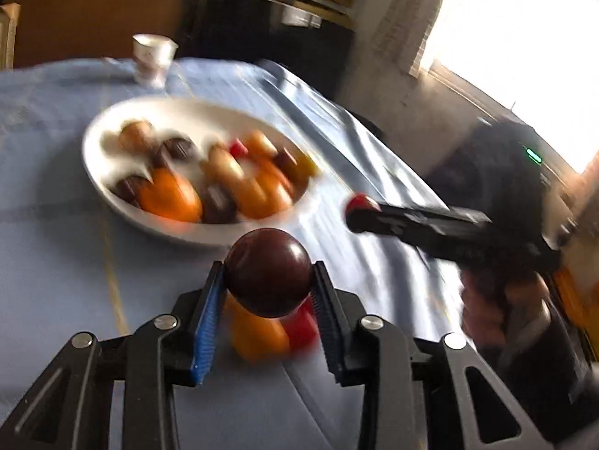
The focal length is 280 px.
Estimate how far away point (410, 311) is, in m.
0.249
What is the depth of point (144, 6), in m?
0.936
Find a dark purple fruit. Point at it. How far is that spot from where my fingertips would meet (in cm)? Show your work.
Where the fingertips would meet: pixel (267, 274), depth ≈ 13.1 cm
Dark purple fruit: pixel (267, 269), depth ≈ 10.9 cm
Forward = object depth − fingertip depth = 10.9 − 13.1 = -2.2 cm
Right of the fingertips ≈ 0.0 cm
Down from the fingertips ≈ -0.8 cm
Distance = √(forward² + right² + down²) = √((-2.2)² + 0.0² + (-0.8)²) = 2.3 cm
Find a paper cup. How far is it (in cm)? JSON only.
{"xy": [153, 51], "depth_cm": 40.9}
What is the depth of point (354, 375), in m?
0.061
